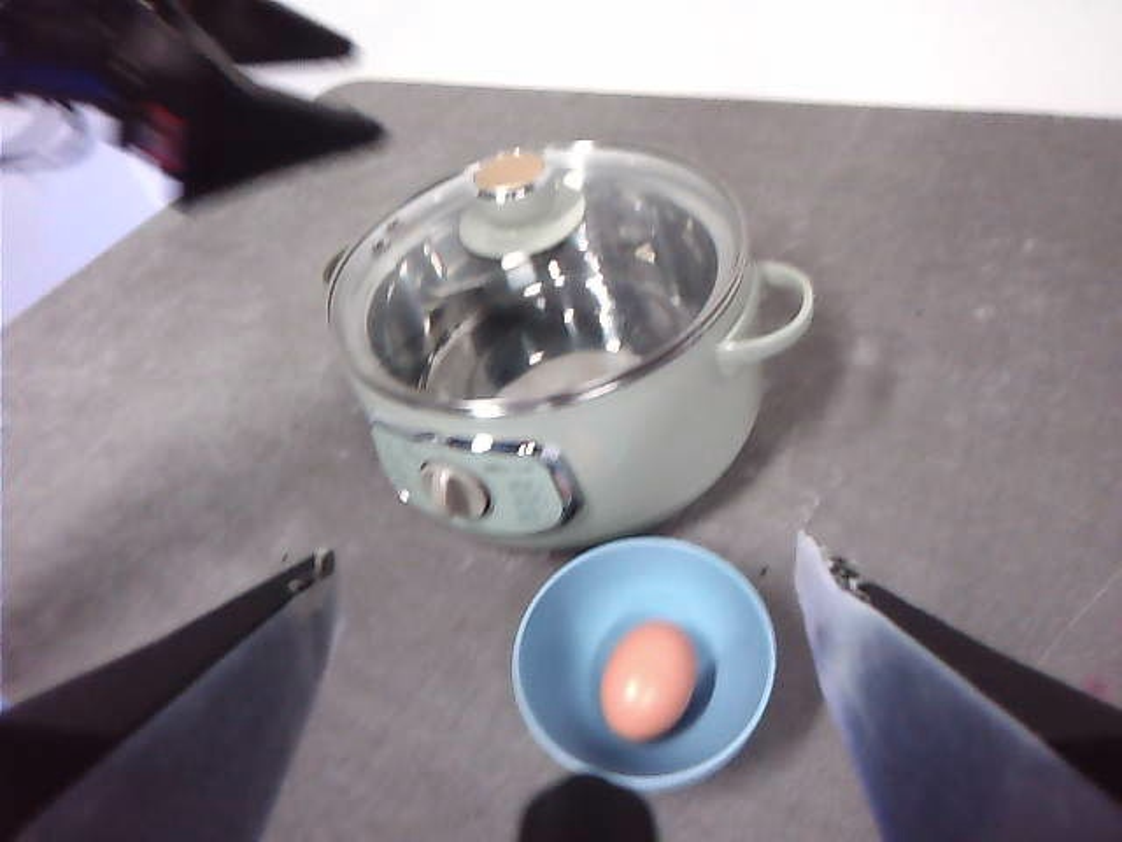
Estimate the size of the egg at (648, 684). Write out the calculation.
True span ≈ 5.3 cm
Opposite edges: (648, 621), (648, 739)
Span in pixels = 739 − 621 = 118 px
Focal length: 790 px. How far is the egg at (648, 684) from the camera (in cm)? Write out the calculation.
Depth = focal length × true span / span in pixels = 790 × 5.3 / 118 = 35.5 cm
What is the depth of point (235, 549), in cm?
52.0
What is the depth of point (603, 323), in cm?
53.2
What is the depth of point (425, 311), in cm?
48.7
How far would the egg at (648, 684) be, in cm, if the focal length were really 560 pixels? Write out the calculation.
Depth = focal length × true span / span in pixels = 560 × 5.3 / 118 = 25.2 cm
